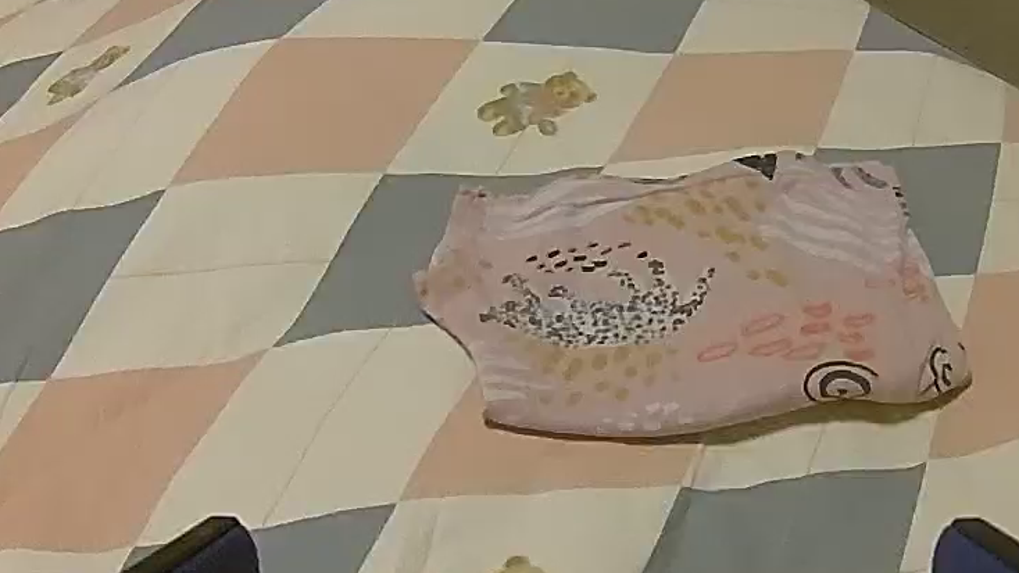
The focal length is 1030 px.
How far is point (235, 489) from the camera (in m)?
0.486
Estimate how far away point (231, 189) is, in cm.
62.0
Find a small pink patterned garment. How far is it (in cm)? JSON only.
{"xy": [768, 283], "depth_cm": 59.2}
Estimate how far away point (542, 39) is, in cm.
74.2
